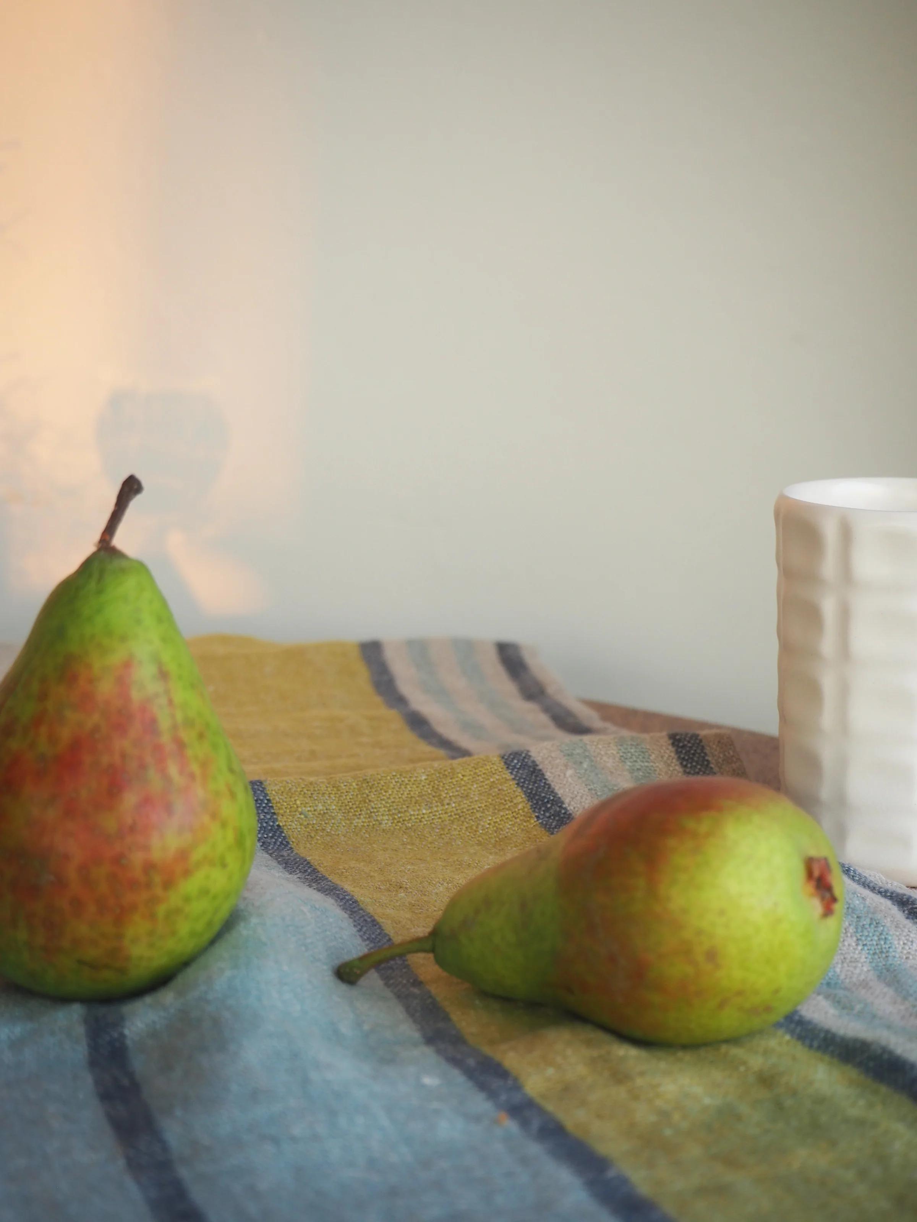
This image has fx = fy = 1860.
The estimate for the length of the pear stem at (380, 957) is 2.4 centimeters.
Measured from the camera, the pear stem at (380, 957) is 43.1 centimeters away.
